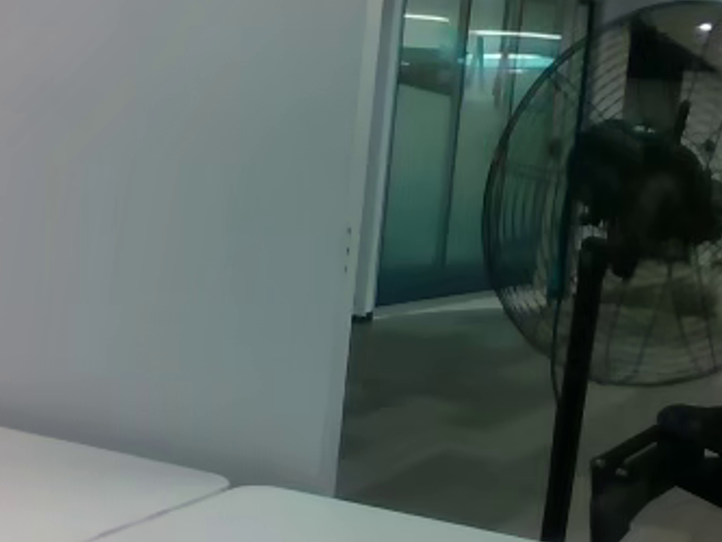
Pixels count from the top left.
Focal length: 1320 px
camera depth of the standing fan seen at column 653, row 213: 1.80 m
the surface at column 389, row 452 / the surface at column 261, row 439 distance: 2.96 m
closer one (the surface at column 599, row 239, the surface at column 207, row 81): the surface at column 207, row 81
